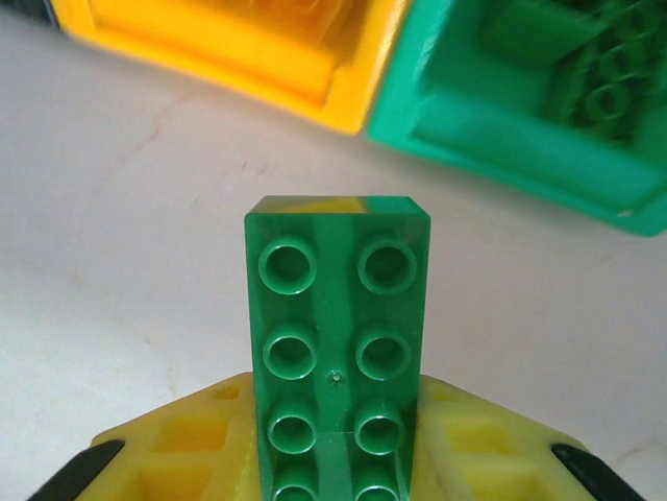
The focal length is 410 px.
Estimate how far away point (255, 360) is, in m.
0.073
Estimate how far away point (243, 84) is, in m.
0.153
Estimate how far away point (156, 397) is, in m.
0.200
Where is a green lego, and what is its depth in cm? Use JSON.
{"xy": [337, 265], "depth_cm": 6.9}
